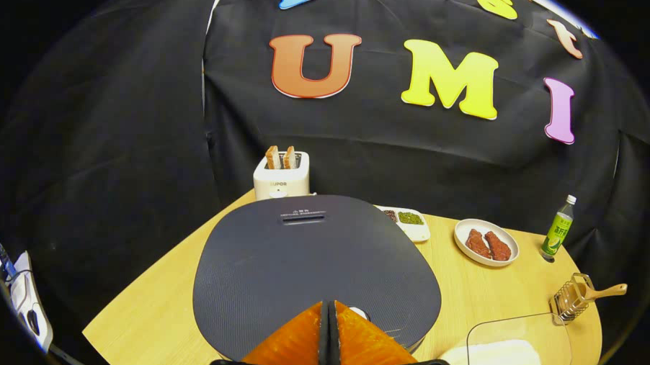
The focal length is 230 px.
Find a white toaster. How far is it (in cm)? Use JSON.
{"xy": [282, 174], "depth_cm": 47.5}
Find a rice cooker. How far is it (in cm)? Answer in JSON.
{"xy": [310, 266], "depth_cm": 18.2}
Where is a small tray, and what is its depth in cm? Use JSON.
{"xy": [406, 222], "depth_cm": 61.5}
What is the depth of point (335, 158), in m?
0.788
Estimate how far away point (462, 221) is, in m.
0.605
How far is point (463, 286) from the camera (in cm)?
39.8
